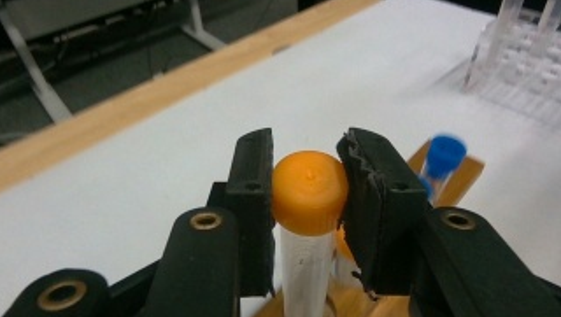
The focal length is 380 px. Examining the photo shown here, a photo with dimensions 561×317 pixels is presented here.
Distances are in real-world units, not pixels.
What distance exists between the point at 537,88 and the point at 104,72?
5.525 ft

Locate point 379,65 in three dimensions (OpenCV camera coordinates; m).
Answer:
(0.121, -0.114, 0.466)

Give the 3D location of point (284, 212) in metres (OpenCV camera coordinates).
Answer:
(0.001, 0.013, 0.090)

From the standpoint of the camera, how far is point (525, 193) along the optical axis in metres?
0.31

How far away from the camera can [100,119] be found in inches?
17.26

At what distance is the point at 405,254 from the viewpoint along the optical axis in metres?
0.08

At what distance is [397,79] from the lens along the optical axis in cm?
44.1

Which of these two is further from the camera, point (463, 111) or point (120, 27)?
point (120, 27)

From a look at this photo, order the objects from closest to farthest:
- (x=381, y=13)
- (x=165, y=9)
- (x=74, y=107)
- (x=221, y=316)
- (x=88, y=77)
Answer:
(x=221, y=316)
(x=381, y=13)
(x=74, y=107)
(x=88, y=77)
(x=165, y=9)

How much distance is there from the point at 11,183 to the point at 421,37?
0.51 metres

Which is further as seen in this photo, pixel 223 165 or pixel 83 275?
pixel 223 165

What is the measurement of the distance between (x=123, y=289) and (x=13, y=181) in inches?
15.16

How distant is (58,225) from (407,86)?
0.37 meters

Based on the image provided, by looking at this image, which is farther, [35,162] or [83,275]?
[35,162]

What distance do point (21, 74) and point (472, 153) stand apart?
1.91 meters

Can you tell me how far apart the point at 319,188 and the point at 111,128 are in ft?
1.29

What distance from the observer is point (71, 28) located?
184.6 cm

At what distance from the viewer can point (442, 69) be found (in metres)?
0.45

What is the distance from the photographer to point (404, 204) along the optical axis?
0.243ft

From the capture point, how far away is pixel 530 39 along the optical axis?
358 millimetres

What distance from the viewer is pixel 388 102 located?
41.0 cm

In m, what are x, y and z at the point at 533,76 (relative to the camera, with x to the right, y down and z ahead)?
(0.240, -0.078, 0.360)

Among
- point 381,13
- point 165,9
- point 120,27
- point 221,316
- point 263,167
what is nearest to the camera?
point 221,316
